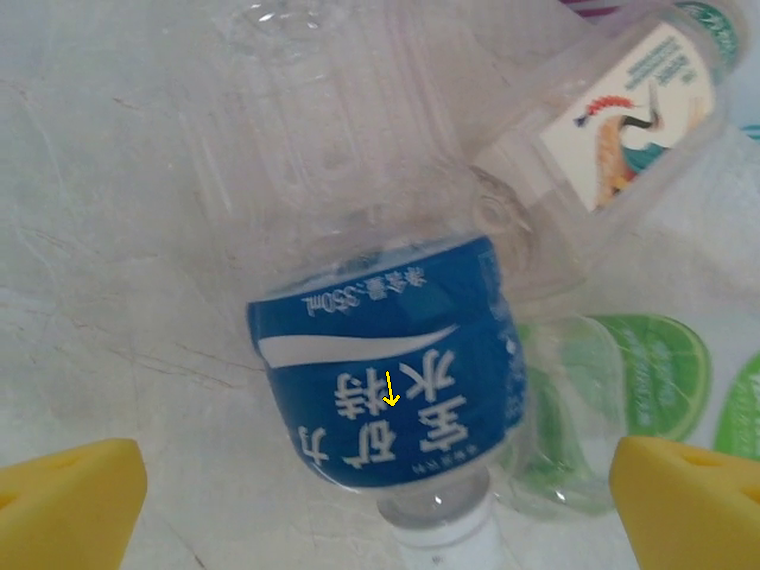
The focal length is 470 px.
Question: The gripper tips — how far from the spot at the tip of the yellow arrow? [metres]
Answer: 0.012 m, roughly.

